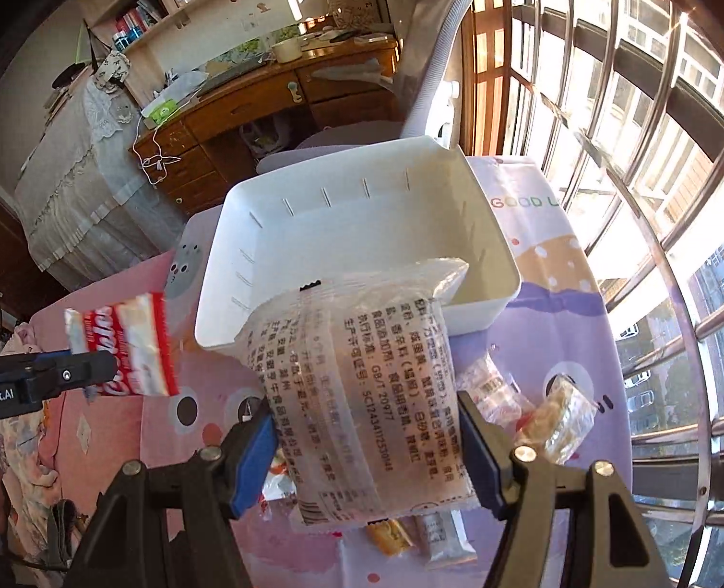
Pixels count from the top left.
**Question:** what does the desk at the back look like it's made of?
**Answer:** Brown wood

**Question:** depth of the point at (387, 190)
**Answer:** 40.1 cm

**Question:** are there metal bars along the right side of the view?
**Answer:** Yes, metal bars run along the right side by the window.

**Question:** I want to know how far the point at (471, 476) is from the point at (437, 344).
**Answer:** 4.7 cm

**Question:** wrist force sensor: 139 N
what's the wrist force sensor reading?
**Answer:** The wrist force sensor reads 139 N.

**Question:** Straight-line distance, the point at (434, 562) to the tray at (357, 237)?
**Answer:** 39.0 cm

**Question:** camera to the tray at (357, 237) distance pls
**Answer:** 38.1 cm

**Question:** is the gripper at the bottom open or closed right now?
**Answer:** Partly open, around a packet

